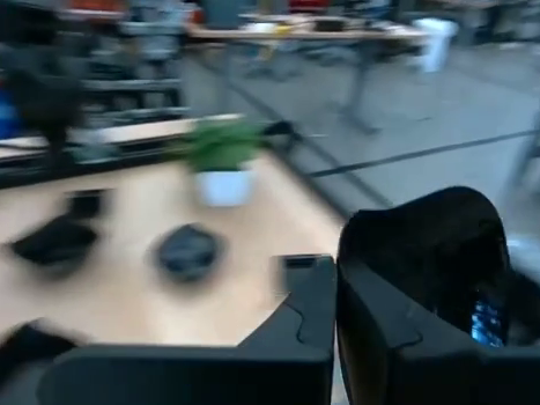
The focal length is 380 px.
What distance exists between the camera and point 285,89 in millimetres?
3833

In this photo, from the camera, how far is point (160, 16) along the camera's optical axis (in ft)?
6.72

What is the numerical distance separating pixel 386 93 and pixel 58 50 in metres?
3.94

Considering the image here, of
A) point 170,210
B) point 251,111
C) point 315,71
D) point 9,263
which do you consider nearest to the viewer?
point 9,263

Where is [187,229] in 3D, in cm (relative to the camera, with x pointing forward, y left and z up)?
(50.6, 10.8, -3.6)

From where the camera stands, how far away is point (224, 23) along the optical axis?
2.20 meters

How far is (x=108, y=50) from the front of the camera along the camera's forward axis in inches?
80.73

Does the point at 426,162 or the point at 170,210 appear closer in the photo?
the point at 170,210

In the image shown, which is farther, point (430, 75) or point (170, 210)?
point (430, 75)

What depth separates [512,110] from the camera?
375.5cm

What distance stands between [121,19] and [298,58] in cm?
316.5

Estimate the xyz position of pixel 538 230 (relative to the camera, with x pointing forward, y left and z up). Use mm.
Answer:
(2028, -1540, -162)

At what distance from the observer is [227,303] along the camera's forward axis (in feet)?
1.44

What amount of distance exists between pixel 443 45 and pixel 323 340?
16.915 ft

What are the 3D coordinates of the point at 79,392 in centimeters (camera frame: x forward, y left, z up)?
(3.7, 1.9, -1.9)

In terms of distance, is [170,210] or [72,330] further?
[170,210]

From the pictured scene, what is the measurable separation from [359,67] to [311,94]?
0.83m

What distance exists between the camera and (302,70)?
14.760ft

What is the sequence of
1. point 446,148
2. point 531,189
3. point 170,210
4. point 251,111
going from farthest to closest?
point 251,111
point 446,148
point 531,189
point 170,210

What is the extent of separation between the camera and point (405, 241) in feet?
0.43

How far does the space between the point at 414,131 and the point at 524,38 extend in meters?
3.42

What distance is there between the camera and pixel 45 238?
461 millimetres

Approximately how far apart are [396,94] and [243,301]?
13.050ft
